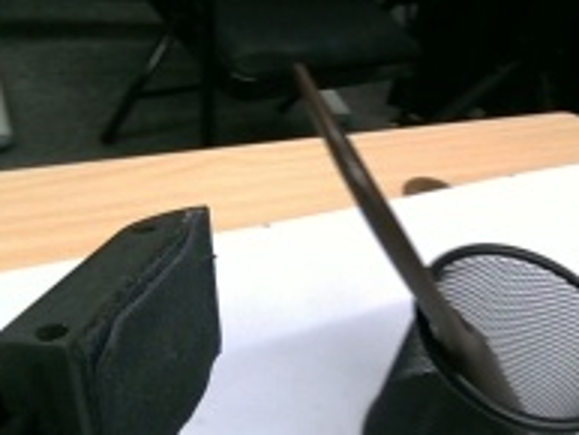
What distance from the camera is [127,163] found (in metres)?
0.451

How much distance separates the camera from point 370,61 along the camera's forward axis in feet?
3.588

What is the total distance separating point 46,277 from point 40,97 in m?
1.284

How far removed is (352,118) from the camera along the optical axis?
1.614m

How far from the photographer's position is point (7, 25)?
67.58 inches

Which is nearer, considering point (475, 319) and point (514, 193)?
point (475, 319)

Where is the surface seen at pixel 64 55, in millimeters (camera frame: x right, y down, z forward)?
(-508, -375, 1670)

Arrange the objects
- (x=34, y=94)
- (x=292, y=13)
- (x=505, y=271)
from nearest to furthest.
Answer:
(x=505, y=271), (x=292, y=13), (x=34, y=94)

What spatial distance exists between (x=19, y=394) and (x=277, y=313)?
27.9cm

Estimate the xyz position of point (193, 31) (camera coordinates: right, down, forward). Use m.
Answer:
(-0.132, -0.270, 1.009)

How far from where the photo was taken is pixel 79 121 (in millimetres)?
1494

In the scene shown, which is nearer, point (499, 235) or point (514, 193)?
point (499, 235)

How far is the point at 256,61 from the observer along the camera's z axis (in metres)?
0.992

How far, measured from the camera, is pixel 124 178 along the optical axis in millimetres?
438

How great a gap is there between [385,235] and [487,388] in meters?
0.099

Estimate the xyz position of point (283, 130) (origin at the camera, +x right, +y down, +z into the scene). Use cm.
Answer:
(-0.6, -20.3, 157.6)

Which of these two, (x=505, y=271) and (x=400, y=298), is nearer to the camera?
(x=505, y=271)

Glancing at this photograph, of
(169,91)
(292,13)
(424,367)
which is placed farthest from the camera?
(169,91)

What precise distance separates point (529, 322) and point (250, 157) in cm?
25.6

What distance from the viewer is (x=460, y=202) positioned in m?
0.450

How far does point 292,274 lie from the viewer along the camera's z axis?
0.373 m

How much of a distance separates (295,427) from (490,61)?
4.462ft

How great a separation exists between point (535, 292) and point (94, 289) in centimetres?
23.0
